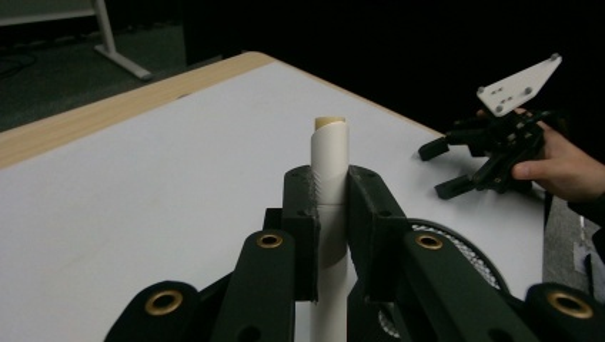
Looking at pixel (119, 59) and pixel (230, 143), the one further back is pixel (119, 59).
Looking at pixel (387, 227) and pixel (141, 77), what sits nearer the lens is pixel (387, 227).
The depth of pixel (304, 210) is 0.08 metres.
